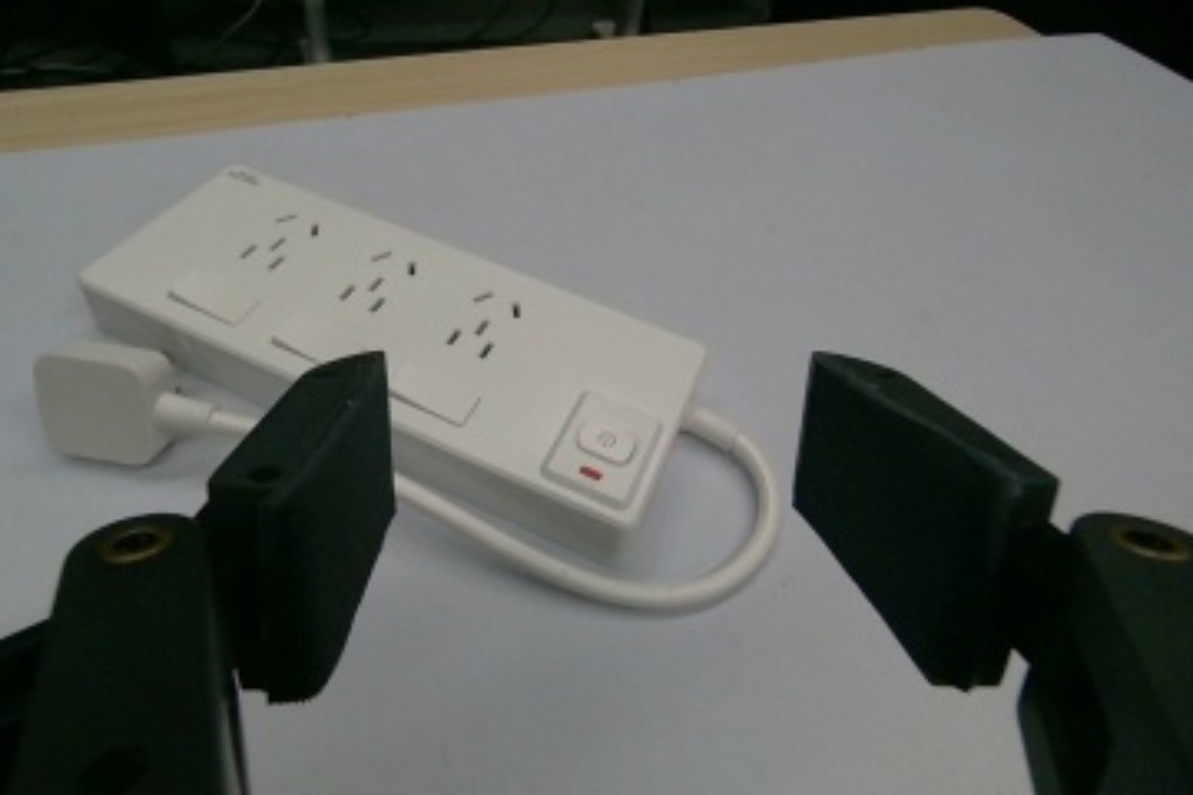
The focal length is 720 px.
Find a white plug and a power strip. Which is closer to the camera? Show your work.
White plug: pixel (114, 409), depth ≈ 21.7 cm
Power strip: pixel (263, 283), depth ≈ 25.6 cm
Depths: 21.7 < 25.6
Closer to the camera: white plug
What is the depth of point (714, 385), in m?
0.280
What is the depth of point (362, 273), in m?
0.265
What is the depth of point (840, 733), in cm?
20.2
